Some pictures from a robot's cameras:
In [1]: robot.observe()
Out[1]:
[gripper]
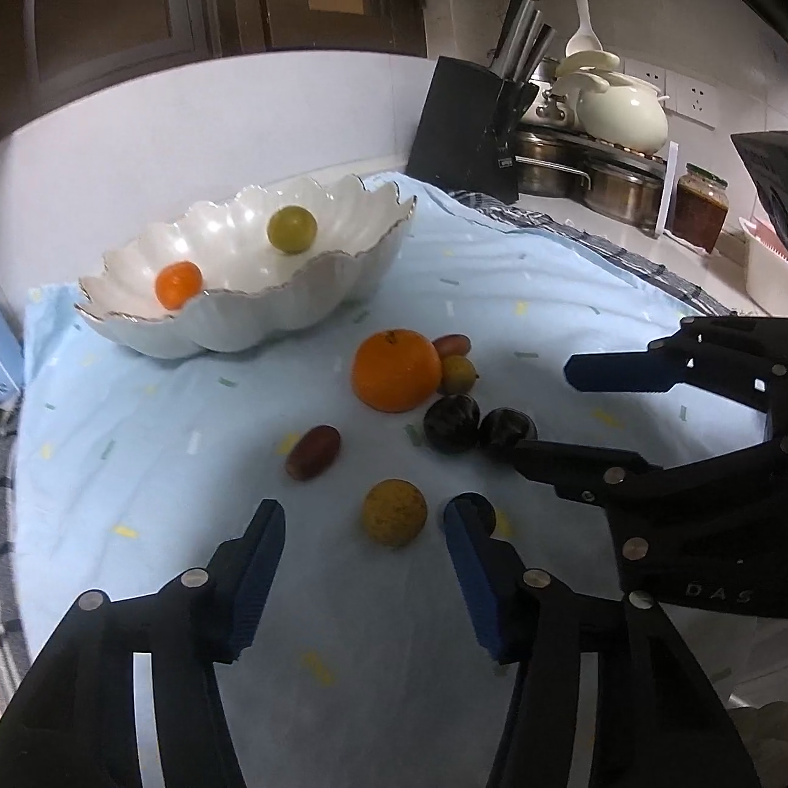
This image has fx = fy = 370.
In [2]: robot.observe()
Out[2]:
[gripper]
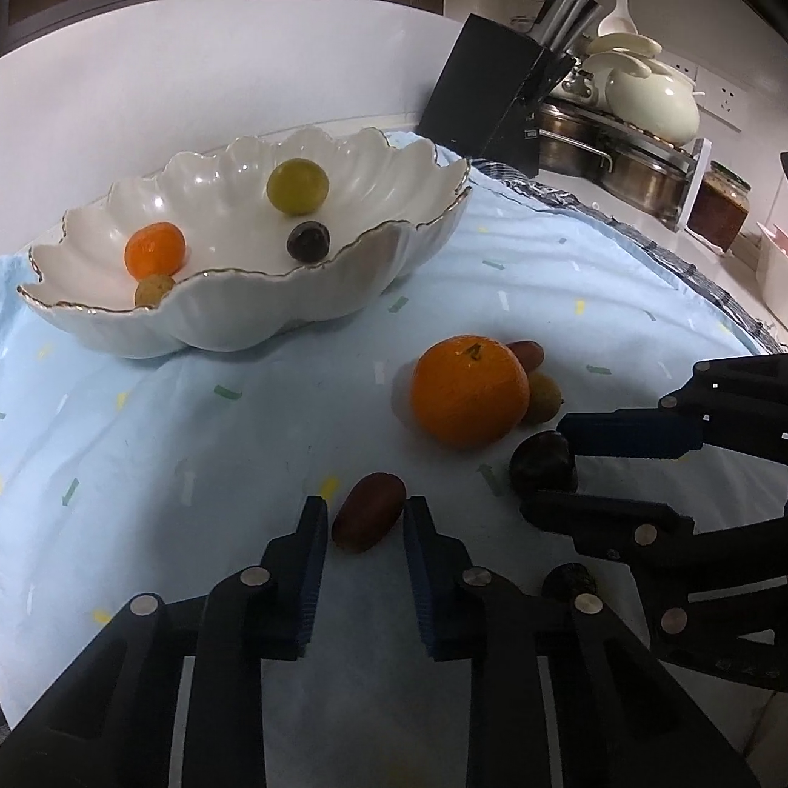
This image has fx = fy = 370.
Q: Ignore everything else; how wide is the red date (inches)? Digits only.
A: 0.7
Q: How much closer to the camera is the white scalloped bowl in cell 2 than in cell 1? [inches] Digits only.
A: 3.0
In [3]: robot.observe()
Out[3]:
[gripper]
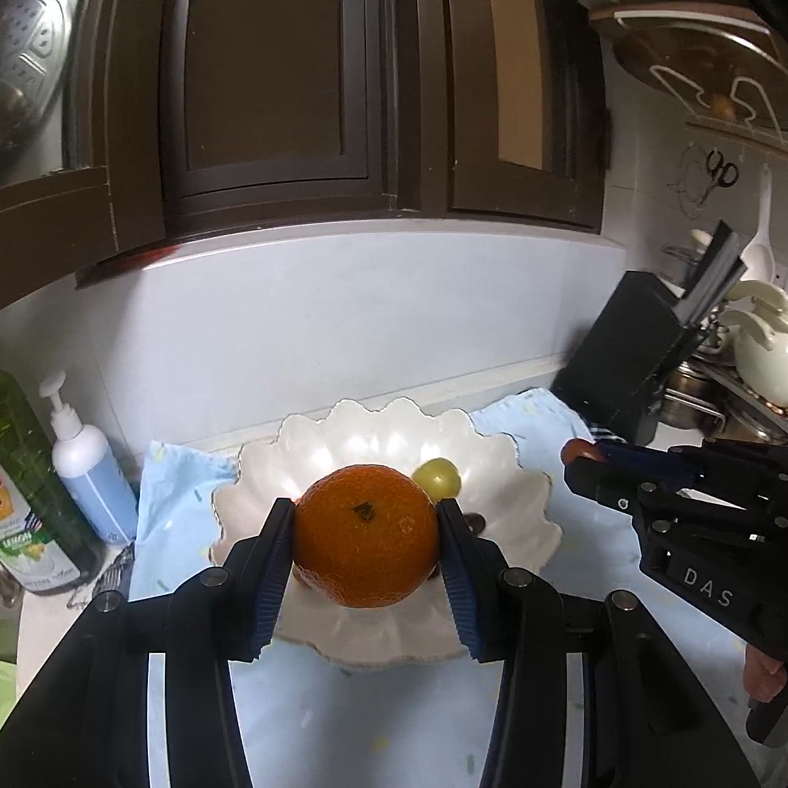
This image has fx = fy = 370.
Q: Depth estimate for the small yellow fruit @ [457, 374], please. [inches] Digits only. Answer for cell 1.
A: 7.6
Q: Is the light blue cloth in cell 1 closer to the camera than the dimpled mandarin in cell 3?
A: No.
